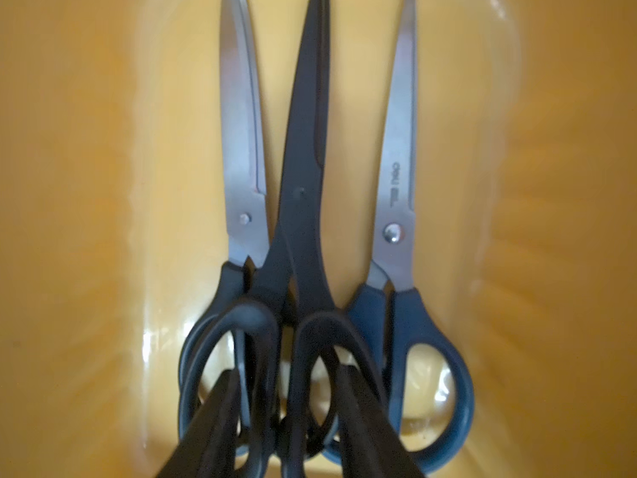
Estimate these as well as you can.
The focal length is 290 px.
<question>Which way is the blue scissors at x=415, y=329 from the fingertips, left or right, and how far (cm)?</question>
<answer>right 4.8 centimeters</answer>
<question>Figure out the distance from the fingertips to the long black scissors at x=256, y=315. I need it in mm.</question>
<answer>23 millimeters</answer>
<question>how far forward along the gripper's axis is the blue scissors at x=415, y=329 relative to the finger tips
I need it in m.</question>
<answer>0.016 meters</answer>
